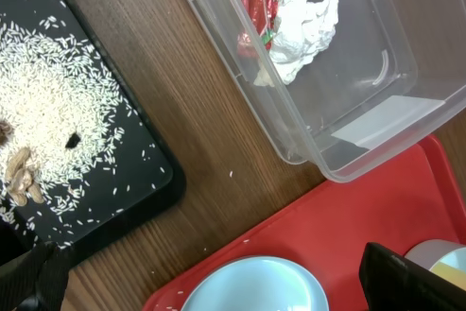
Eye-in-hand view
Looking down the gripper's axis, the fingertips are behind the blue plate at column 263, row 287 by 18.4 centimetres.
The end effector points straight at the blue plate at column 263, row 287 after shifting 5.9 centimetres to the right and 23.4 centimetres down.
